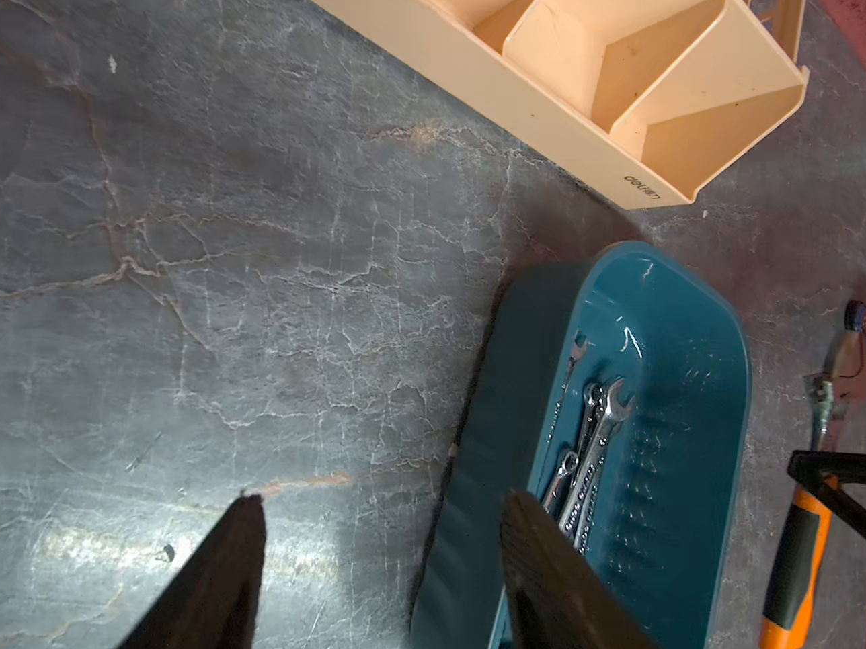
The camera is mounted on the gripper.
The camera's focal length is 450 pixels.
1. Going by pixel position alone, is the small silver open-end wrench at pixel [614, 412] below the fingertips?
no
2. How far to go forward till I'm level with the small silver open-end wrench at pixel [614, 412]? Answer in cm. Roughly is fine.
16 centimetres
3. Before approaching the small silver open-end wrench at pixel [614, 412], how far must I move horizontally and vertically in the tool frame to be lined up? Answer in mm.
152 millimetres right, then 130 millimetres down
